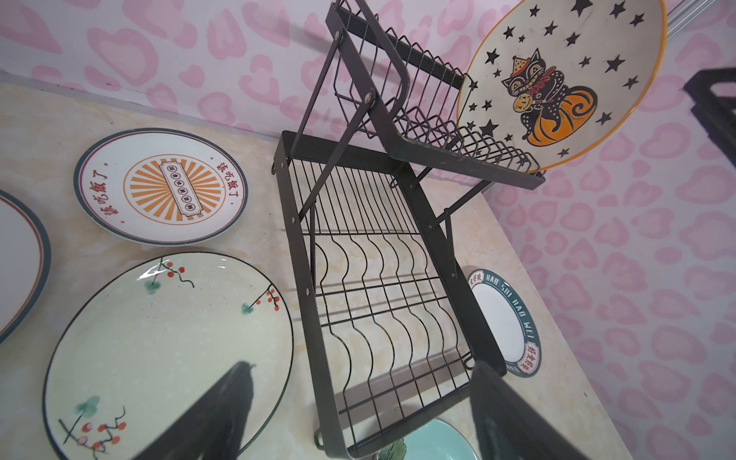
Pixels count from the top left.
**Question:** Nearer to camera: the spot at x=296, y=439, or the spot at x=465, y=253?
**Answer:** Weighing the spot at x=296, y=439 against the spot at x=465, y=253 for camera distance, the nearer is the spot at x=296, y=439.

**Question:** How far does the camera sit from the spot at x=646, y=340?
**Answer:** The distance between the camera and the spot at x=646, y=340 comes out to 56.5 centimeters.

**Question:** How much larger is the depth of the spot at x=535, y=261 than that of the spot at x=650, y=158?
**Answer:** Behind the spot at x=650, y=158, at a greater camera distance, sits the spot at x=535, y=261, by 18.1 centimeters.

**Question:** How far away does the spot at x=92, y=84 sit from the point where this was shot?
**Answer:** The spot at x=92, y=84 has a depth from the camera of 37.2 centimeters.

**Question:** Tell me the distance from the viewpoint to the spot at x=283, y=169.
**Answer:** The distance between the lens and the spot at x=283, y=169 is 39.2 centimeters.

